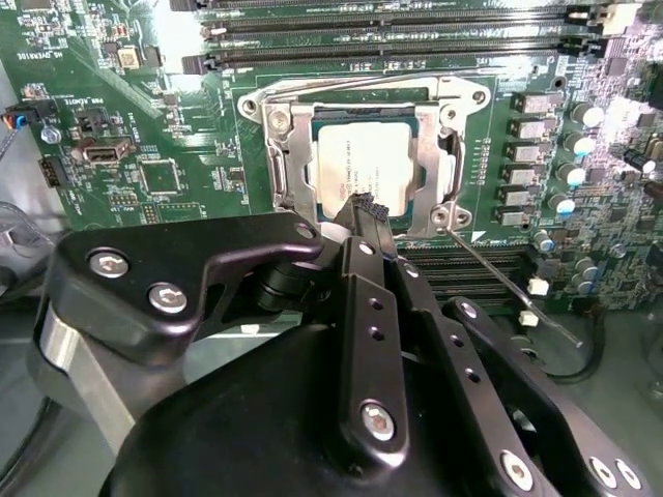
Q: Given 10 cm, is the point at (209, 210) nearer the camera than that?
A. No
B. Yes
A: A
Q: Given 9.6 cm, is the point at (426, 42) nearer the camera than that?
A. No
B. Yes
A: A
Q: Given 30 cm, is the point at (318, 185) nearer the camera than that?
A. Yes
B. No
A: A
